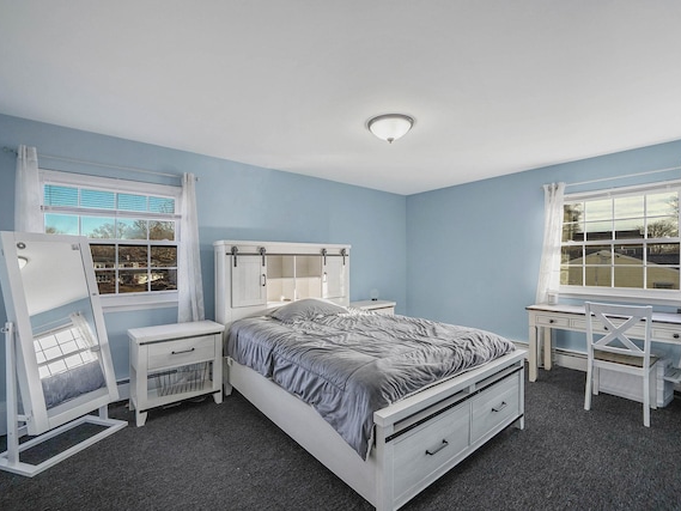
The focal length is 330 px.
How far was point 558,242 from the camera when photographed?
3.85 meters

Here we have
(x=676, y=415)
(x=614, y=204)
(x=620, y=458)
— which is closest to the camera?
(x=620, y=458)

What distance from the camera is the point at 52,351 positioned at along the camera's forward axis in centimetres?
240

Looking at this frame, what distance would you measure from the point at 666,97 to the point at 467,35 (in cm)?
176

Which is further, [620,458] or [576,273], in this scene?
[576,273]

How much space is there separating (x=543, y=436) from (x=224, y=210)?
362 cm

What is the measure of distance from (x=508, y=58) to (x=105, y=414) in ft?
12.4

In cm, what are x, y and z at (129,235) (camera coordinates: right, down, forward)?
(-204, -20, 327)

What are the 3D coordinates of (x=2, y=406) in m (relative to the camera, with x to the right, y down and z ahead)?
(-2.57, 1.15, 2.60)

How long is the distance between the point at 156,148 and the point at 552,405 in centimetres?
445

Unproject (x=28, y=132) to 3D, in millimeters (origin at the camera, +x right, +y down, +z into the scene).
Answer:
(-2530, -999, 2762)

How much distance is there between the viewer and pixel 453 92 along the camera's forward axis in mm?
2252

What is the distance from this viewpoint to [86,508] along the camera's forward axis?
5.93ft

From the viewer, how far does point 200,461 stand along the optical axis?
221 centimetres

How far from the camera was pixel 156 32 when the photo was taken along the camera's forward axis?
67.0 inches

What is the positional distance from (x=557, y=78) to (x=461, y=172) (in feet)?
7.57

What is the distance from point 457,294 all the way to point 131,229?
4.27 m

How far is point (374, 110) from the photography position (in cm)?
254

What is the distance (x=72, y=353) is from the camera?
99.1 inches

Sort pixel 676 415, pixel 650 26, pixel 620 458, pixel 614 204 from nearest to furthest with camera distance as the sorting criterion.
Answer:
pixel 650 26
pixel 620 458
pixel 676 415
pixel 614 204

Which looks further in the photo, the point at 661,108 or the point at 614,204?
the point at 614,204

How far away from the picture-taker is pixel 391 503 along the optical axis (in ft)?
5.38

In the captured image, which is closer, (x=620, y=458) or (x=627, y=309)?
(x=620, y=458)
